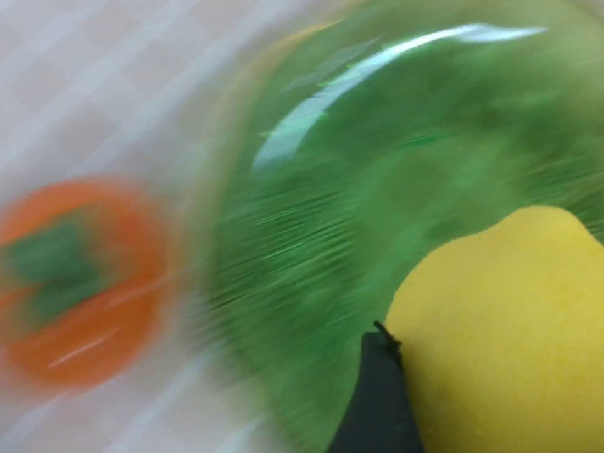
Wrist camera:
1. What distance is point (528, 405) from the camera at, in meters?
Approx. 0.089 meters
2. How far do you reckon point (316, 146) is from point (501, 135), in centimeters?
Approx. 10.6 centimeters
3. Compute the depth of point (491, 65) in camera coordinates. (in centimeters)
Approx. 31.3 centimeters
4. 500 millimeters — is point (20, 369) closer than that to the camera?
Yes
